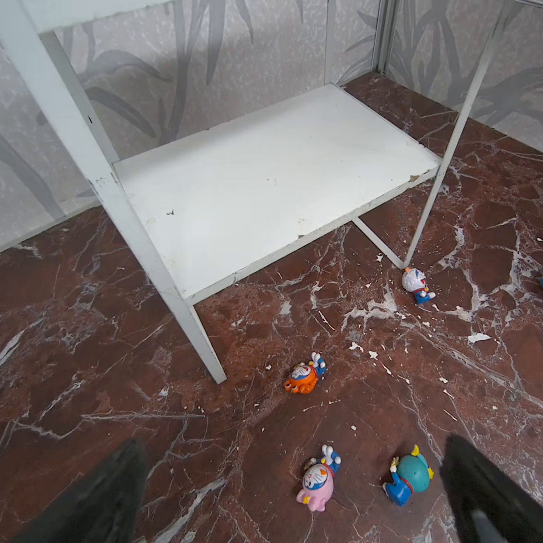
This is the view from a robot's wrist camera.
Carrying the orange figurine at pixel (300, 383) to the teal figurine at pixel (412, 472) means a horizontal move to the right in the frame.
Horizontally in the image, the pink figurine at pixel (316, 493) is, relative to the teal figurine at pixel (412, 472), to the left.
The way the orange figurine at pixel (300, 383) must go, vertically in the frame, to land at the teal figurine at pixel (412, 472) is down.
